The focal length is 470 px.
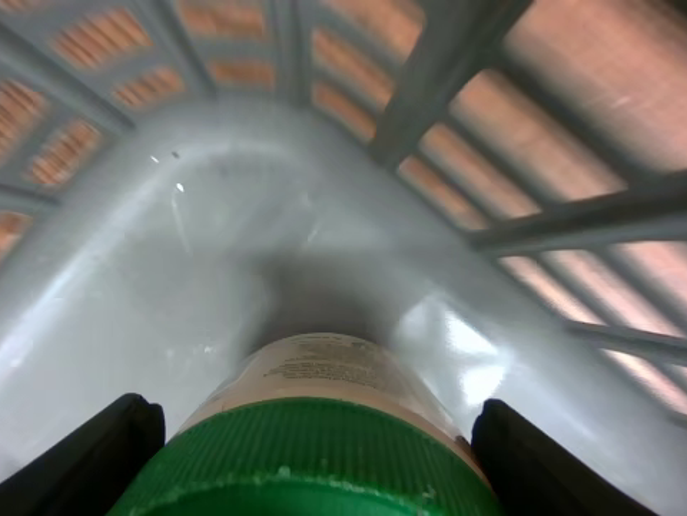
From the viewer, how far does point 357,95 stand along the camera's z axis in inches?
3.99

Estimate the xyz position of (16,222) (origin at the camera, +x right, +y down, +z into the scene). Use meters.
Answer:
(-0.089, -0.010, 0.120)

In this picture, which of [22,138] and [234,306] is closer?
[22,138]

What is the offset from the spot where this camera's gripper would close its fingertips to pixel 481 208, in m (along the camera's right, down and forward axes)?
(0.038, -0.045, 0.010)

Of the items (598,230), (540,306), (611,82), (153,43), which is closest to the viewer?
(611,82)

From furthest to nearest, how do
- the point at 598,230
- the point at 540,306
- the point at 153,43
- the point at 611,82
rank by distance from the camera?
the point at 540,306
the point at 153,43
the point at 598,230
the point at 611,82

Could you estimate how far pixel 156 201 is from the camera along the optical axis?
141 millimetres

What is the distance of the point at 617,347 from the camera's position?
114 mm

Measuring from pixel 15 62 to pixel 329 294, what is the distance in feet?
0.319

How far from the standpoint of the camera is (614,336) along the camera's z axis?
110 millimetres

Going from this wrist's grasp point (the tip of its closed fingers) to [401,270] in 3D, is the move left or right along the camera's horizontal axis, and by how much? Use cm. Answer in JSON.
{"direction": "right", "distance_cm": 2.5}

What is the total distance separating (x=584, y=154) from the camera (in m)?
0.063

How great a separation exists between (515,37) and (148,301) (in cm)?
12.7

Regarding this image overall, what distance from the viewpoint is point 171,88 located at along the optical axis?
121 millimetres

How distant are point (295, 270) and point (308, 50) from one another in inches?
2.62

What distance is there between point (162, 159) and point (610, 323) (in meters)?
0.126

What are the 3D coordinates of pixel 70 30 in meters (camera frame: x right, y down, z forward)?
(-0.055, -0.045, 0.089)

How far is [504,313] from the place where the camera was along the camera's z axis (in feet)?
0.453

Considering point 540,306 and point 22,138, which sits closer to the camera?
point 22,138

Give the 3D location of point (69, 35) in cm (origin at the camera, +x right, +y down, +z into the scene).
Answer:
(-5.5, -4.5, 8.9)

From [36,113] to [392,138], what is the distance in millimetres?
82

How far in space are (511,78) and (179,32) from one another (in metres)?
0.075

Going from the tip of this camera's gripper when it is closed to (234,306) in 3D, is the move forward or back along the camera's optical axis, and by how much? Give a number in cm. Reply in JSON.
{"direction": "forward", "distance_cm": 4.9}

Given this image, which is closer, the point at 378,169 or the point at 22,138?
the point at 22,138

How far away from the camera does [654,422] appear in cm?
13.3

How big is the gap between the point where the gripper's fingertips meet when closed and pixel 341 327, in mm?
52

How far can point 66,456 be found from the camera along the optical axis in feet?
0.214
